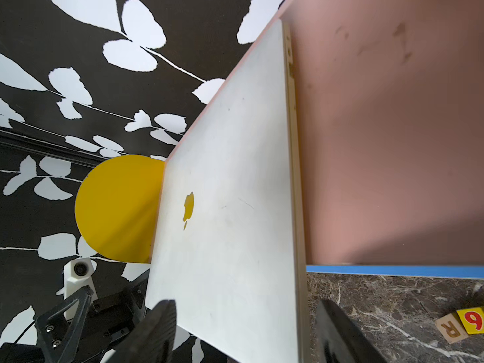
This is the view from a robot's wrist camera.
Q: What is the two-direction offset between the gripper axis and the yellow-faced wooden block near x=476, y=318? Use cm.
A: 33.0 centimetres right / 21.4 centimetres down
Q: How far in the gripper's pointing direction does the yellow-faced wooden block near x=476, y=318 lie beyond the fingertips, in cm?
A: 14.1 centimetres
